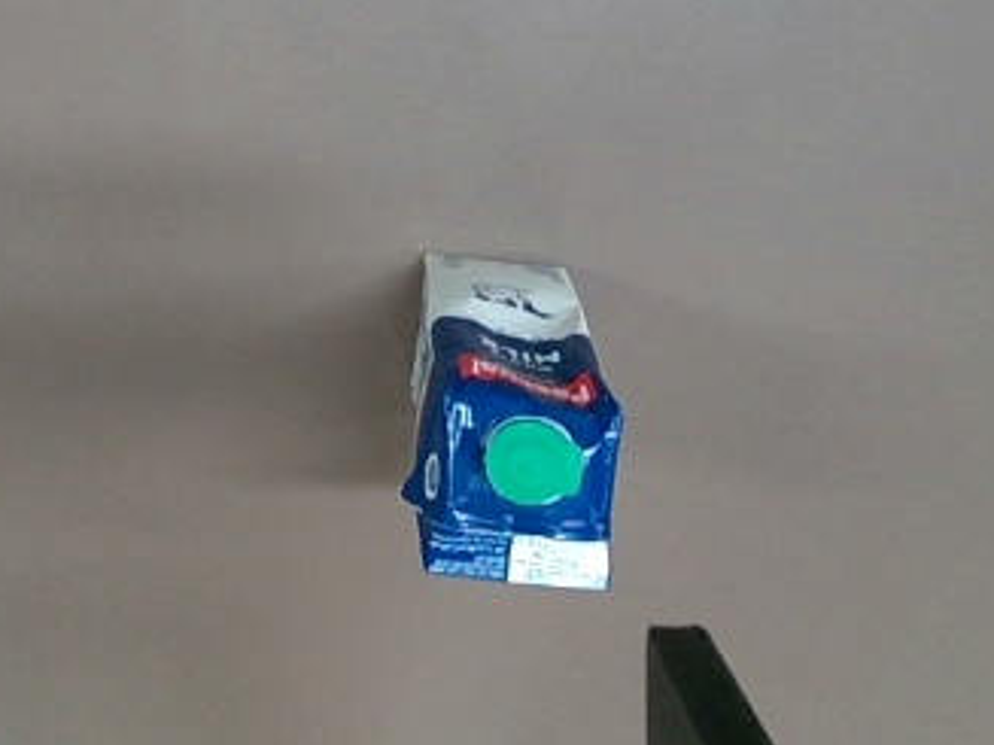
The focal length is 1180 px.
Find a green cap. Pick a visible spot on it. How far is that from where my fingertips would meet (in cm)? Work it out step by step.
Where the fingertips would meet: at (300, 649), depth ≈ 16.4 cm
Green cap: at (536, 466), depth ≈ 42.9 cm
Ahead = object depth - fingertip depth = 42.9 - 16.4 = 26.5 cm
Right of the fingertips ≈ 6.9 cm
Down from the fingertips ≈ 3.0 cm
Distance = sqrt(ahead^2 + right^2 + down^2) = sqrt(26.5^2 + 6.9^2 + 3.0^2) = 27.5 cm
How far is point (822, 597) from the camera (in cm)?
66.5
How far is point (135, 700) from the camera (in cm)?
67.1
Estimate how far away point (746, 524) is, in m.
0.656
